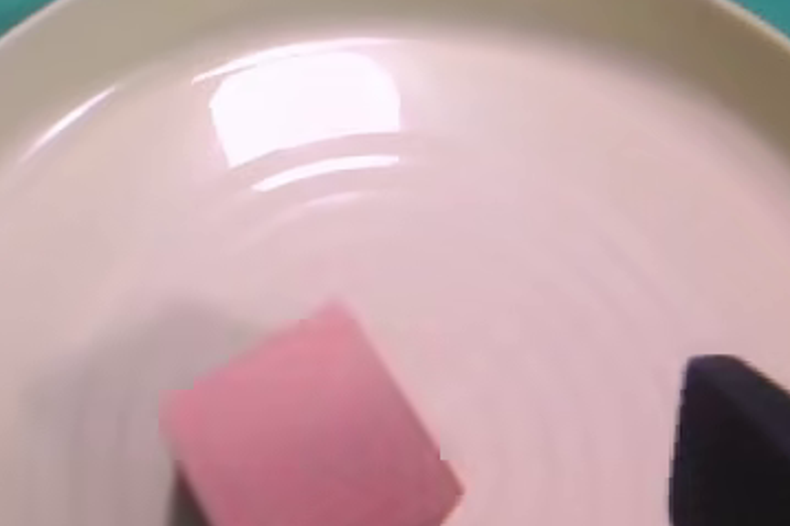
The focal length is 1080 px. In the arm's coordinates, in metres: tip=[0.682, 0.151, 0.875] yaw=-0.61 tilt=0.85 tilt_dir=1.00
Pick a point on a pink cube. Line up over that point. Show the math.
Pink cube: pixel (306, 458)
Spot straight below the gripper: (298, 374)
Offset right in the image ≈ 0.002 m
Offset up in the image ≈ -0.011 m
Image right, in the arm's axes = (cos(yaw), sin(yaw)) = (cos(-0.61), sin(-0.61)) = (0.820, -0.573)
Image up, in the arm's axes = (-sin(yaw), cos(yaw)) = (0.573, 0.820)
Move = offset right * image right + offset up * image up = 0.002 * (0.820, -0.573) + (-0.011) * (0.573, 0.820) = (-0.005, -0.010) m
New position = tip + move = (0.682, 0.151) + (-0.005, -0.010) = (0.677, 0.141) m
Length of the move = sqrt((-0.005)^2 + (-0.010)^2) = 0.011 m
Already lined up (within 0.02 m)? 0.011 < 0.02, so yes
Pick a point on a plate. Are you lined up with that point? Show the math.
Plate: pixel (588, 56)
Spot straight below the gripper: (298, 374)
Offset right in the image ≈ 0.055 m
Offset up in the image ≈ 0.066 m
Image right, in the arm's axes = (cos(yaw), sin(yaw)) = (cos(-0.61), sin(-0.61)) = (0.820, -0.573)
Image up, in the arm's axes = (-sin(yaw), cos(yaw)) = (0.573, 0.820)
Move = offset right * image right + offset up * image up = 0.055 * (0.820, -0.573) + 0.066 * (0.573, 0.820) = (0.083, 0.023) m
New position = tip + move = (0.682, 0.151) + (0.083, 0.023) = (0.765, 0.174) m
Length of the move = sqrt(0.083^2 + 0.023^2) = 0.086 m
Lined up (within 0.02 m)? 0.086 >= 0.02, so no
